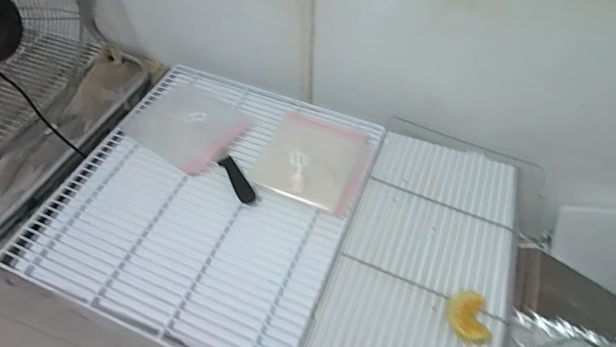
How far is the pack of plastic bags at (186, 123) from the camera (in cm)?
86.7
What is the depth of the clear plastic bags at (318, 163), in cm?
81.7
